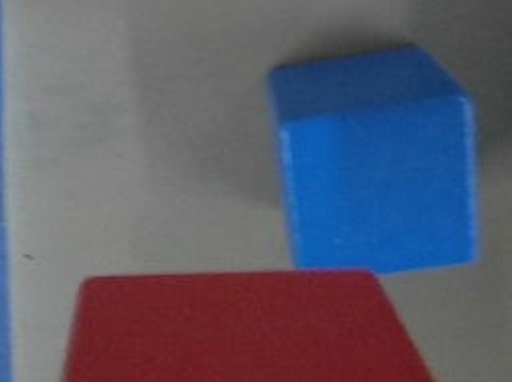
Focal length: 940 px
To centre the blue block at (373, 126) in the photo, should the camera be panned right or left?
Right
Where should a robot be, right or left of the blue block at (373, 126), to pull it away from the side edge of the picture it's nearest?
Left
